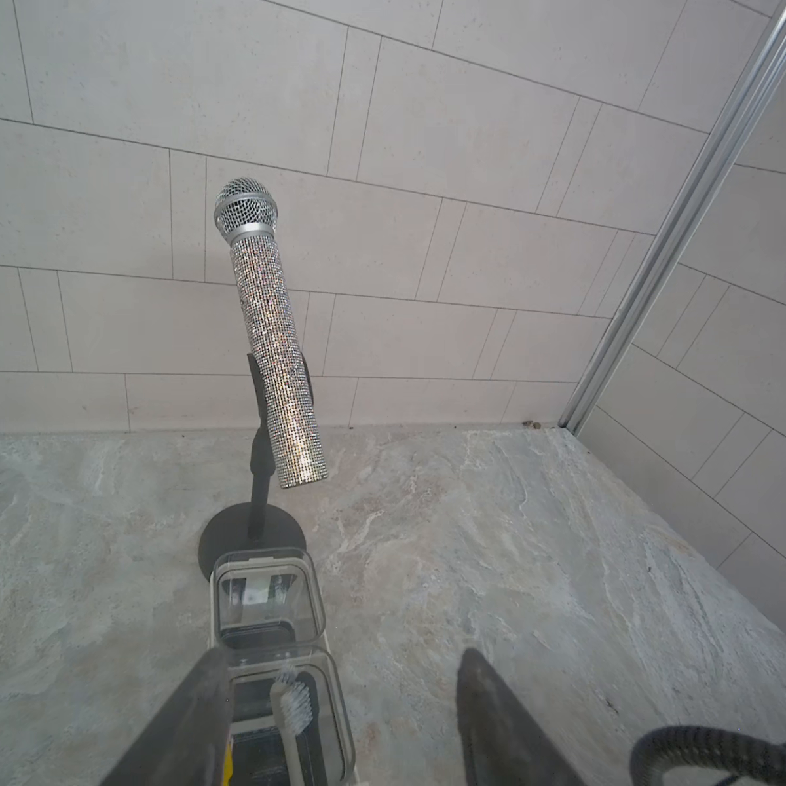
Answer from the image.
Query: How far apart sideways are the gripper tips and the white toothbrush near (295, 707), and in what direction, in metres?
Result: left 0.021m
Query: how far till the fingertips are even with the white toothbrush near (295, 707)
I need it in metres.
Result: 0.055m
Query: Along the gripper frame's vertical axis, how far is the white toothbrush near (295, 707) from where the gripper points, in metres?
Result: down 0.106m
